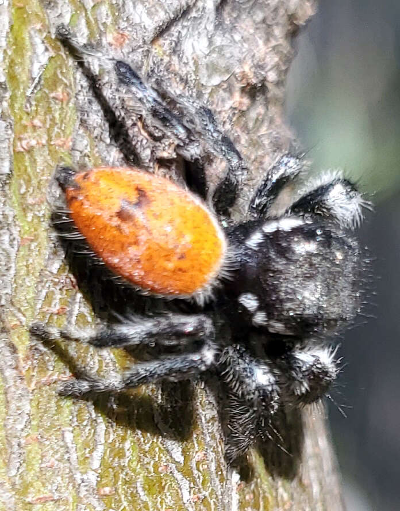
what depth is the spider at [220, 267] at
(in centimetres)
3.4 cm.
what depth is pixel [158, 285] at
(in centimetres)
3.2 cm.
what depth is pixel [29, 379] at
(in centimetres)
2.9 cm.
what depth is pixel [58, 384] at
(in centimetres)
2.9 cm.
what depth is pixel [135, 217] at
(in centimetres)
3.1 cm.
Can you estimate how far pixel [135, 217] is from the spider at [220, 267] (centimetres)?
0.5 cm.
